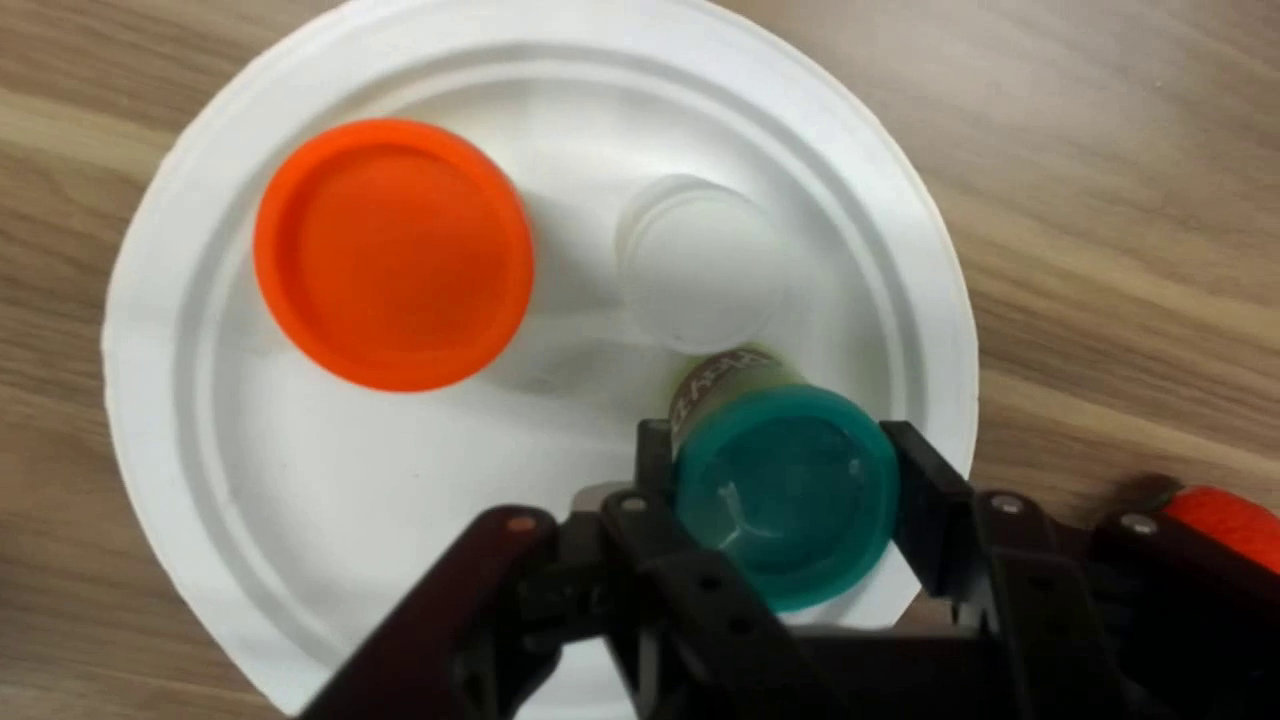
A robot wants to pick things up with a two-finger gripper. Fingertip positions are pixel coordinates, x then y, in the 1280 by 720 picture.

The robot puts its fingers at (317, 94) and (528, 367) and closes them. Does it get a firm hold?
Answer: Yes

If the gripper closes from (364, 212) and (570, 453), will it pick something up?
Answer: No

